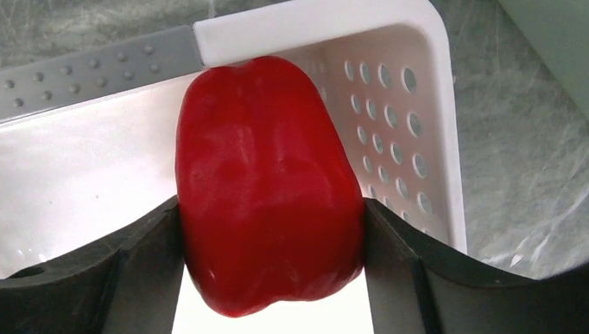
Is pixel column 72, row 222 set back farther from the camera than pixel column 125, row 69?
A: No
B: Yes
B: Yes
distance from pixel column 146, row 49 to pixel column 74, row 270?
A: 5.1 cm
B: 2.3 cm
A: 5.1 cm
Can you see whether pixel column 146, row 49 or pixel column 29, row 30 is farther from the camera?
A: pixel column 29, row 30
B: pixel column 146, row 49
A: pixel column 29, row 30
